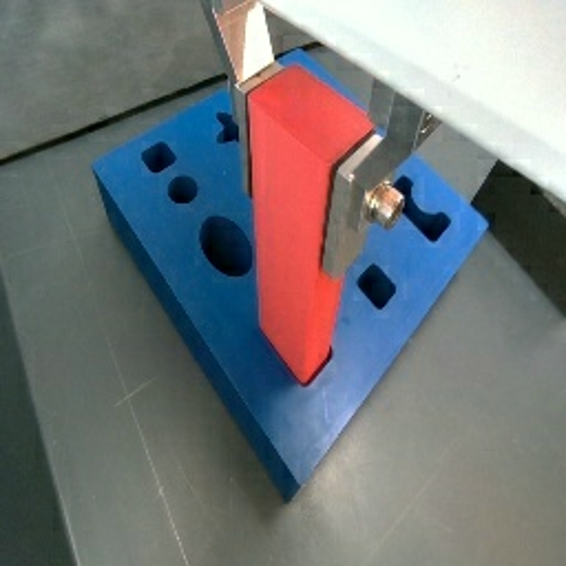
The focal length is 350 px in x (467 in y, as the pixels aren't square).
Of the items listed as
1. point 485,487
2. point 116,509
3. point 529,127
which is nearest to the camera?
point 529,127

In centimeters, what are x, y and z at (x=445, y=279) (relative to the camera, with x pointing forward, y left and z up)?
(25.6, -12.6, 0.3)

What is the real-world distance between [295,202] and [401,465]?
0.607 ft

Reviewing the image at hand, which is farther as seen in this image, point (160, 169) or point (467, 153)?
point (467, 153)

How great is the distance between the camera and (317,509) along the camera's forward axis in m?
0.227

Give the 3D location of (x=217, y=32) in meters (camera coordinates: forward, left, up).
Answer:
(0.119, 0.020, 0.066)

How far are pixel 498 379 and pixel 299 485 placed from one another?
0.654 feet

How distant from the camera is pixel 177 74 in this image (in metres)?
0.375

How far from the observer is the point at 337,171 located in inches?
4.40

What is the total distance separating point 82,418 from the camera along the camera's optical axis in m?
0.232

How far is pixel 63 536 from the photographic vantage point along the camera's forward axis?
0.201m

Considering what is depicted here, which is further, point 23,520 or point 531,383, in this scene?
point 531,383

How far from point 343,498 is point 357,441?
0.104ft

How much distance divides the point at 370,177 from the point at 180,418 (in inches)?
7.46

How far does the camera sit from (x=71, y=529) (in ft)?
0.674

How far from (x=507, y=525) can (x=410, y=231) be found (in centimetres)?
17.1

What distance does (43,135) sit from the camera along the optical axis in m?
0.324

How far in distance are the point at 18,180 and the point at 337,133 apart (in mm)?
319

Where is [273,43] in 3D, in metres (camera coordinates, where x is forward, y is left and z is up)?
(0.424, 0.004, 0.224)

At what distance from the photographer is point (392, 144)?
0.104 metres

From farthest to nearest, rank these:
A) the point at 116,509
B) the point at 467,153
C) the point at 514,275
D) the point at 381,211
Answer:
the point at 467,153 > the point at 514,275 > the point at 116,509 > the point at 381,211

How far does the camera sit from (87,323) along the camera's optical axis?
0.856ft

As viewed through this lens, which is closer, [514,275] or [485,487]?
[485,487]
